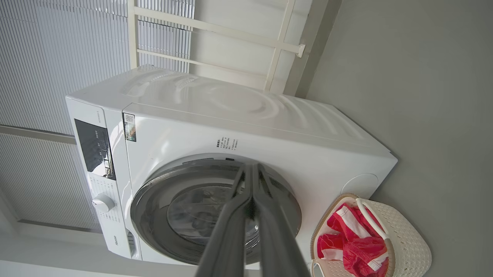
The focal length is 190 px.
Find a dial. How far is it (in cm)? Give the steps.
Location: (102, 202)
Edges: (95, 196), (110, 210)
Size in the image = √((110 - 95)² + (210 - 196)²) = 21 px
Physical size ≈ 5.5 cm
Depth = focal length · physical size / size in the image = 190 · 5.5 / 21 = 49.8 cm
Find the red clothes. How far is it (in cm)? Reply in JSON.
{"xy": [354, 242], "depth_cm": 44.9}
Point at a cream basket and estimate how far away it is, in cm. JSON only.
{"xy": [412, 242], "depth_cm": 39.1}
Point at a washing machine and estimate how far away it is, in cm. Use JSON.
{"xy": [250, 127], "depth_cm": 46.8}
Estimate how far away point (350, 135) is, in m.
0.574
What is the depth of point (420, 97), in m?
0.492
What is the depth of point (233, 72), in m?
1.372
